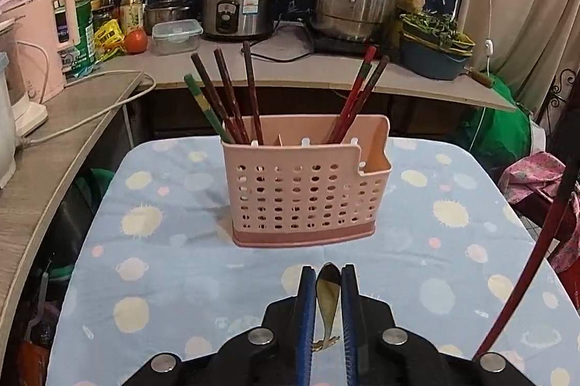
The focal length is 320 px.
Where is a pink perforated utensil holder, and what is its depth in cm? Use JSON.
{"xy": [296, 191], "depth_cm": 34.2}
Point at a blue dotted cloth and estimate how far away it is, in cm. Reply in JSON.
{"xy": [161, 277], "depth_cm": 32.8}
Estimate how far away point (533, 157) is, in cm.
104.5
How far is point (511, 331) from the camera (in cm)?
32.1
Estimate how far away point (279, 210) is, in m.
0.357
